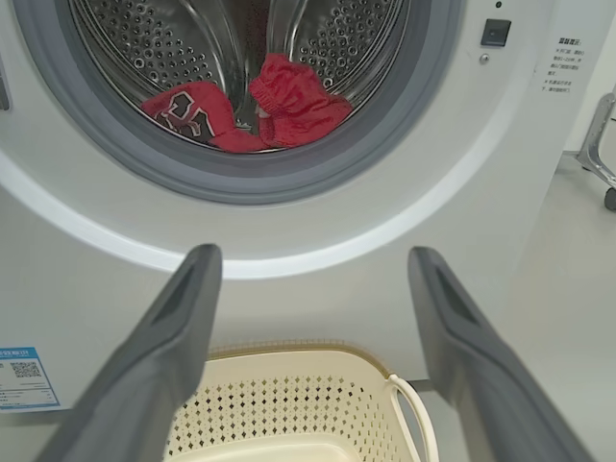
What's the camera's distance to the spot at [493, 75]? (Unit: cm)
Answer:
Roughly 38.3 cm from the viewpoint.
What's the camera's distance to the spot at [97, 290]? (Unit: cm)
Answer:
Roughly 43.8 cm from the viewpoint.
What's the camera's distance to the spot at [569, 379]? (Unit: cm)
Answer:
Roughly 66.6 cm from the viewpoint.
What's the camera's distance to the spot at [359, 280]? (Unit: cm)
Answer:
Roughly 47.7 cm from the viewpoint.
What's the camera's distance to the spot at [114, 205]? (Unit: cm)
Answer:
Roughly 41.1 cm from the viewpoint.
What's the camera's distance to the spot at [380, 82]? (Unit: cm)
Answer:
Roughly 42.0 cm from the viewpoint.
